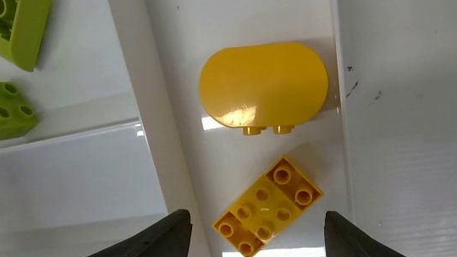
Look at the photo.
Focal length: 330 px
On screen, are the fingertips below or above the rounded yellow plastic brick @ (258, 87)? below
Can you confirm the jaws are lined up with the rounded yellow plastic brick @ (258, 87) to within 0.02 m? no
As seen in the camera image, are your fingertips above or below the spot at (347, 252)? above
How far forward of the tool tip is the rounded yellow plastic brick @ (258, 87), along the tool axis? roughly 5.3 cm
